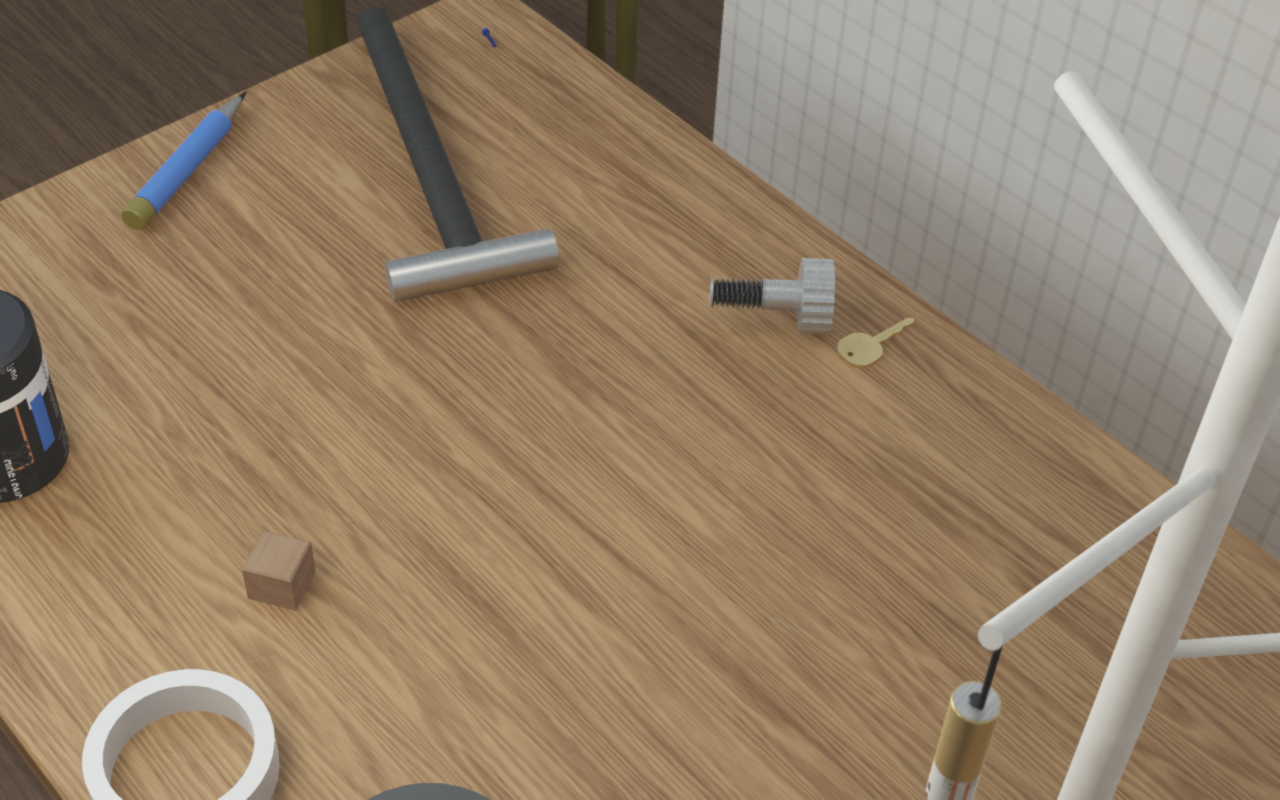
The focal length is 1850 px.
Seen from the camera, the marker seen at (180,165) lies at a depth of 49.6 inches.
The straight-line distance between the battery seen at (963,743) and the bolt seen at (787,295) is 26.2 inches.
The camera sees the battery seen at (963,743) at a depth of 20.8 inches.
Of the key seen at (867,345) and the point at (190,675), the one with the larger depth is the key seen at (867,345).
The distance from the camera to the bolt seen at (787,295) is 46.1 inches.
